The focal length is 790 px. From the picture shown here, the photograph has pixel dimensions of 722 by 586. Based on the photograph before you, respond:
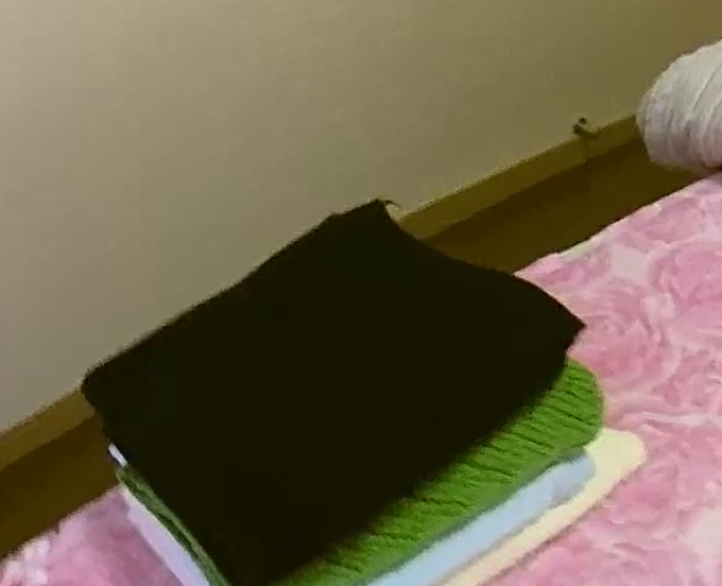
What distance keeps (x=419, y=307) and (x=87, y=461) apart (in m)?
1.139

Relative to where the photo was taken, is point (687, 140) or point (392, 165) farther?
point (392, 165)

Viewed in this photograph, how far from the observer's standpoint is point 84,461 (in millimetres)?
1443

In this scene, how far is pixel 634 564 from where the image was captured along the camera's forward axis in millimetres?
532

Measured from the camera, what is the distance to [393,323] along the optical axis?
0.494 meters

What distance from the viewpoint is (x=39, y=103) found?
1.236 meters

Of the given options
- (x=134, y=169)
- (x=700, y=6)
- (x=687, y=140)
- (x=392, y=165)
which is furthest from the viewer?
(x=700, y=6)

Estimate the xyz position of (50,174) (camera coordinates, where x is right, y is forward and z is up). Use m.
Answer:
(-0.532, 1.303, 0.225)

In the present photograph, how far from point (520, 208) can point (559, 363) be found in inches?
60.11

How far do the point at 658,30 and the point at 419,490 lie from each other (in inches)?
76.79

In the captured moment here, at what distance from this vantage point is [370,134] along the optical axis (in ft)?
5.433

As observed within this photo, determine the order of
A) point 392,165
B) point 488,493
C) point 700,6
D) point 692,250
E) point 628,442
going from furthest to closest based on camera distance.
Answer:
point 700,6, point 392,165, point 692,250, point 628,442, point 488,493

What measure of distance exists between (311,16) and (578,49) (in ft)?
2.485

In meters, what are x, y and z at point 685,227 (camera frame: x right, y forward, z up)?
(0.354, 0.823, 0.084)

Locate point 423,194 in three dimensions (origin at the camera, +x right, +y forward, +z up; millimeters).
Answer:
(142, 1819, 229)

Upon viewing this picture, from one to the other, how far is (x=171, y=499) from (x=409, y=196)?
143.9 centimetres

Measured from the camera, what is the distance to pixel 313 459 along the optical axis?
16.72 inches

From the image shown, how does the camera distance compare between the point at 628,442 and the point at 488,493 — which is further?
the point at 628,442

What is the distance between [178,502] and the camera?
41.5cm

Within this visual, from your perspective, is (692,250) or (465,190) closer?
(692,250)

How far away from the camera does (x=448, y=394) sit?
0.451m

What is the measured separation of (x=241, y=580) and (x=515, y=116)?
1652mm

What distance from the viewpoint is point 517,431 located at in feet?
1.581
